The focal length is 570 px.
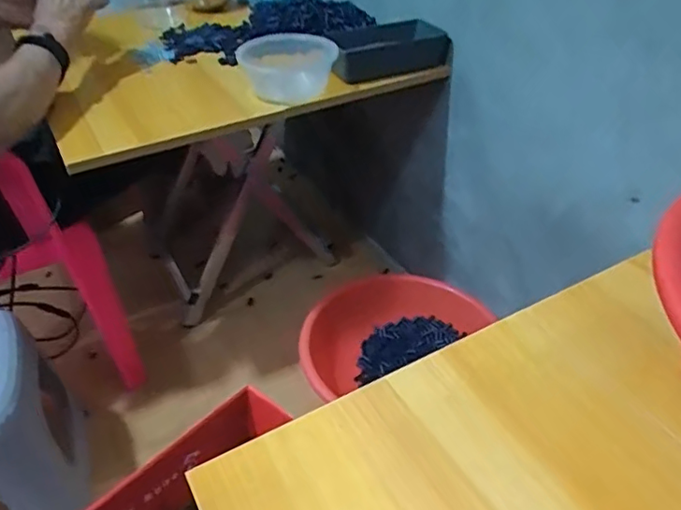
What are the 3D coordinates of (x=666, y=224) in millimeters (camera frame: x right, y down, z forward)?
(217, -20, 379)

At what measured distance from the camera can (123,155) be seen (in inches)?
28.96

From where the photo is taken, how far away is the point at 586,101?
62.7 cm

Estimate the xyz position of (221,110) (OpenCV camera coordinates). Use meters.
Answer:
(-0.219, -0.266, 1.046)

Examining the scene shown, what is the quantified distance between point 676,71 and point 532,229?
0.264m

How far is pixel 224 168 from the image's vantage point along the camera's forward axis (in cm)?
129.7

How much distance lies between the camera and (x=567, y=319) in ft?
1.535

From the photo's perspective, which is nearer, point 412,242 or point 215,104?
point 215,104

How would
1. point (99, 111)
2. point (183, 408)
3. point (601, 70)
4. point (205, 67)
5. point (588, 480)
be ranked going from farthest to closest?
point (183, 408), point (205, 67), point (99, 111), point (601, 70), point (588, 480)

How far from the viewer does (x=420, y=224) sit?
4.065ft

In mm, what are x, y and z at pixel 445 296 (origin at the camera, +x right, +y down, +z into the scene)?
(209, 83, 1133)

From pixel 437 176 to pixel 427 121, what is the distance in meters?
0.113

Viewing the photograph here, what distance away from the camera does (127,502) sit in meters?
0.691

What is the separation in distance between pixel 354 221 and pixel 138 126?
1.908 feet

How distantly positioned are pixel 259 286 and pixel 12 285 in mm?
538

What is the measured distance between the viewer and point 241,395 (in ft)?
2.541

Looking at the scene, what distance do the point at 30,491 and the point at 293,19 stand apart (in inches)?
31.79

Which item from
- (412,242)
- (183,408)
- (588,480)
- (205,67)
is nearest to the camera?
(588,480)

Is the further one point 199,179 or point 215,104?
point 199,179

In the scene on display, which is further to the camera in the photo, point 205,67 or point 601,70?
point 205,67

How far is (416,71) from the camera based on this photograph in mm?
891

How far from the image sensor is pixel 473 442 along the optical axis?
390 millimetres

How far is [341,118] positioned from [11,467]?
32.35 inches
